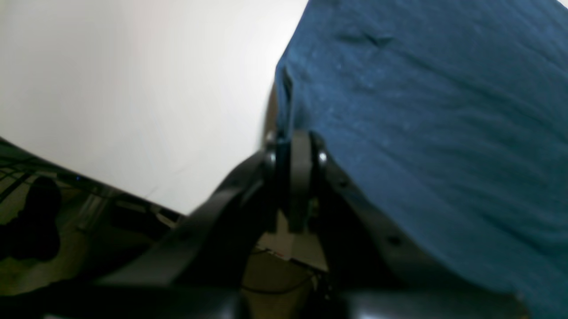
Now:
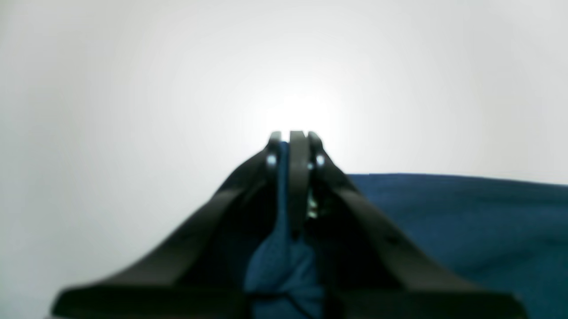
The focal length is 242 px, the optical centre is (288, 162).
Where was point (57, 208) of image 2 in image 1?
out of view
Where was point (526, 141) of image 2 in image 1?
out of view
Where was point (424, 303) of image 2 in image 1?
on the gripper
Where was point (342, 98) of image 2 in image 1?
out of view
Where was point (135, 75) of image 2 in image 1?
out of view
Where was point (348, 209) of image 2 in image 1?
on the gripper
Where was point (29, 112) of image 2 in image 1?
out of view
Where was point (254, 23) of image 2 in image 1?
out of view
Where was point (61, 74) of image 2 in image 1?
out of view
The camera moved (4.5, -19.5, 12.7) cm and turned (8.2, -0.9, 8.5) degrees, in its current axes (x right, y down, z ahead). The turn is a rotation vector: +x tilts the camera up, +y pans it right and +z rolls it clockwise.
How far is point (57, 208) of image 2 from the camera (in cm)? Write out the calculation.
In image 1: out of view, so can't triangulate
Estimated depth: about 13.0 cm
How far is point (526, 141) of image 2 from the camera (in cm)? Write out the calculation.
In image 1: out of view, so can't triangulate
Estimated depth: about 14.1 cm
